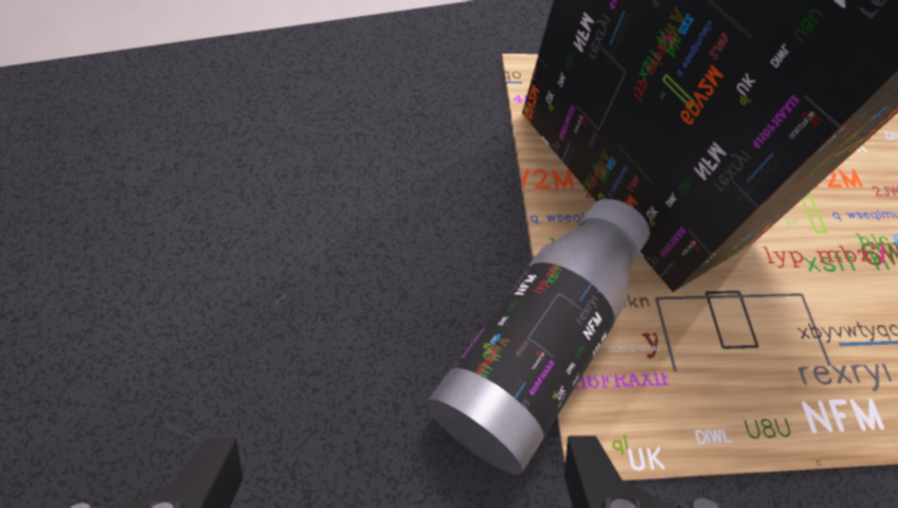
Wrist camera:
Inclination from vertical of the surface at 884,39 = 0°
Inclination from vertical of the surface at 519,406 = 69°
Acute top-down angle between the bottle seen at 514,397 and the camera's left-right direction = 54°
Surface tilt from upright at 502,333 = 55°
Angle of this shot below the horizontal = 61°
